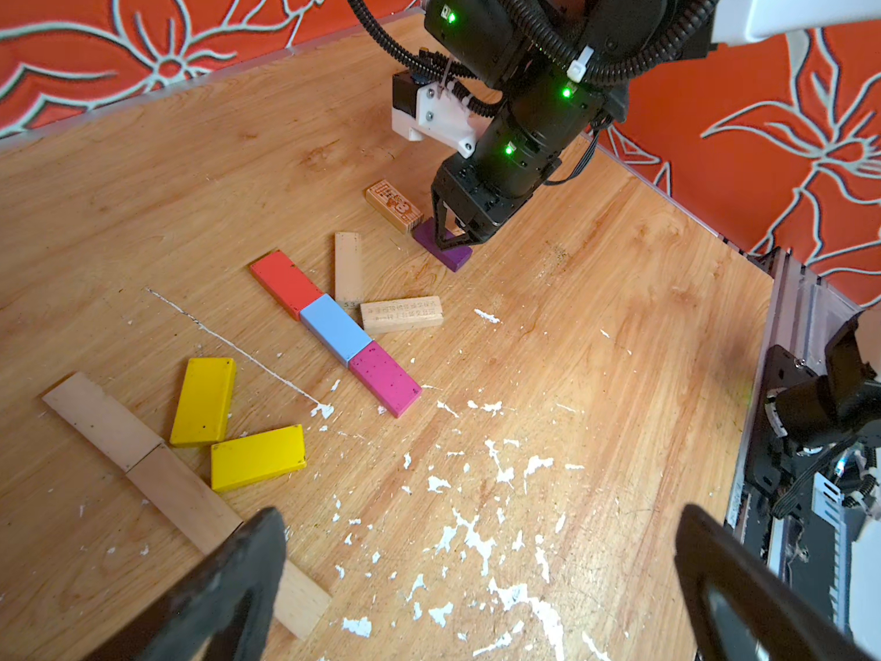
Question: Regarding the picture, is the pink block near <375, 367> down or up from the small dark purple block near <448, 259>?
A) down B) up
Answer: A

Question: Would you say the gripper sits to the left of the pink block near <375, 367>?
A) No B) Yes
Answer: A

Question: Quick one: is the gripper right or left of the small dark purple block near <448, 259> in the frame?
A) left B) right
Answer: B

